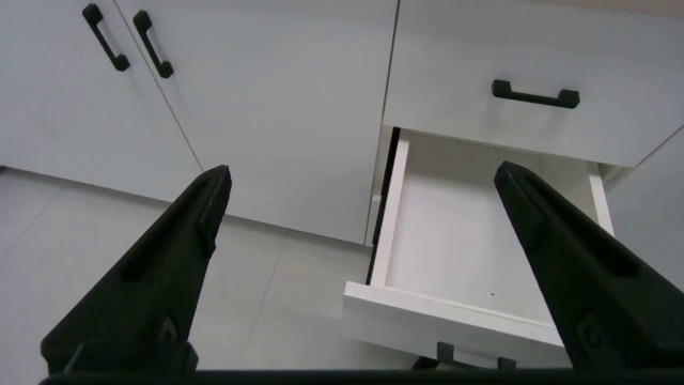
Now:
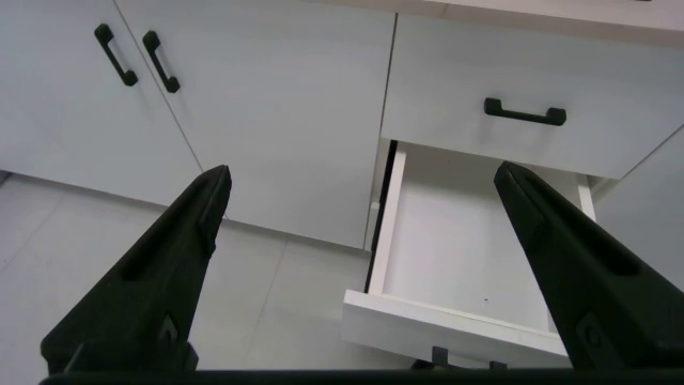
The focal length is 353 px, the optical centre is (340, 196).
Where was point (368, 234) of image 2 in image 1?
[369, 229]
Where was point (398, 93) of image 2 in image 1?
[401, 76]
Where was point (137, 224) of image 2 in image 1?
[132, 219]
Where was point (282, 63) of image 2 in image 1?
[279, 45]
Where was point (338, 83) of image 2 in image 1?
[338, 66]
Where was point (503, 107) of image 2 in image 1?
[513, 89]
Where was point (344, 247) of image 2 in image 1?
[345, 243]
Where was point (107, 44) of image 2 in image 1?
[96, 25]
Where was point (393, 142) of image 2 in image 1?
[396, 130]
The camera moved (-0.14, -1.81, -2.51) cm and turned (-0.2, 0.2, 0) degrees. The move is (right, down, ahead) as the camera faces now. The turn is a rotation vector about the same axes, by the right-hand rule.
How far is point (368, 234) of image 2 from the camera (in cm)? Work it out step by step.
Same point in image 1: (369, 229)
Lens distortion: small
Without the rotation = (369, 229) rotated by (0.2, -0.2, 0) degrees = (368, 228)
Disparity in y = 228 − 234 = -6 px, too small to triangulate
Depth by eye ≈ 85.8 cm
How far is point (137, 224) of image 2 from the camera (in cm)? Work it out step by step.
Same point in image 1: (132, 219)
Lens distortion: small
Without the rotation = (132, 219) rotated by (0.2, -0.2, 0) degrees = (130, 218)
Disparity in x = 130 − 137 = -7 px, too small to triangulate
Depth by eye ≈ 107.5 cm
